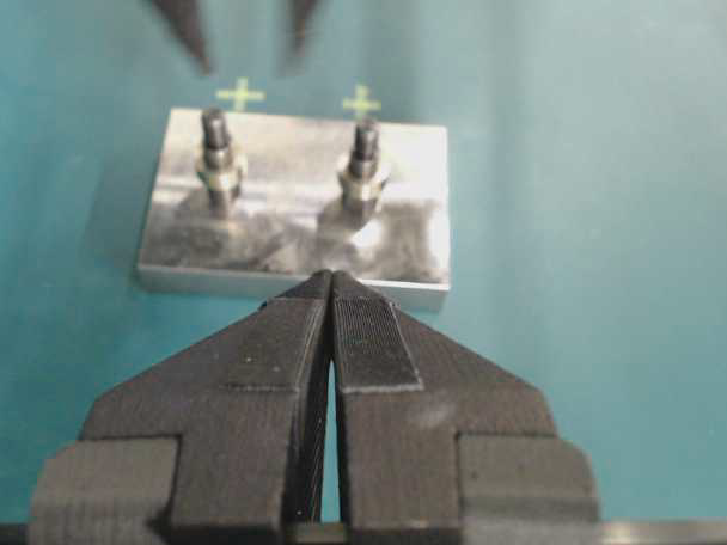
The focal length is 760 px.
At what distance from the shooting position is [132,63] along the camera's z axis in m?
0.447

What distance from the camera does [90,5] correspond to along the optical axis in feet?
1.539

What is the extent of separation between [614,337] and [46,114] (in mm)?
330

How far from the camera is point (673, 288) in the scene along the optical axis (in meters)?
0.393

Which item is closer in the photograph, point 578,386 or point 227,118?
point 578,386

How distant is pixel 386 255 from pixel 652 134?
0.622 ft

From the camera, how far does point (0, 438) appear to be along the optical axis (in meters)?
0.333

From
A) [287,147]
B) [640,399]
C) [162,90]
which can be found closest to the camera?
[640,399]

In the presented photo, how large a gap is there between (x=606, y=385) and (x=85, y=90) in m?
0.327

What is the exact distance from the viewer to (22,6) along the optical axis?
46.5cm

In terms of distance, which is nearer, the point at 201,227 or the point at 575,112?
the point at 201,227

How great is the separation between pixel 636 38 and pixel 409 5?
14.6 centimetres

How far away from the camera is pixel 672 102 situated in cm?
45.7

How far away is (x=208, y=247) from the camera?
1.185 ft

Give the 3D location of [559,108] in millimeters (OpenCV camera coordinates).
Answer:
(115, -97, 450)

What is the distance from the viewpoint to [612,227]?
409 mm

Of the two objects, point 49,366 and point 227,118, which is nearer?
point 49,366

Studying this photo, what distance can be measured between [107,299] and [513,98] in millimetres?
257

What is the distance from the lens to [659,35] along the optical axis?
1.594ft

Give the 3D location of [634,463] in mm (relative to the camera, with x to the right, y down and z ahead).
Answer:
(122, 86, 345)

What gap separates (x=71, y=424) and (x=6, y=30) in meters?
0.260

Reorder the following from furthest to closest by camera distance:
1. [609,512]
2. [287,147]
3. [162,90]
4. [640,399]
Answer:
[162,90] → [287,147] → [640,399] → [609,512]

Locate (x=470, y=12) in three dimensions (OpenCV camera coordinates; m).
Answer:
(0.068, -0.166, 0.485)
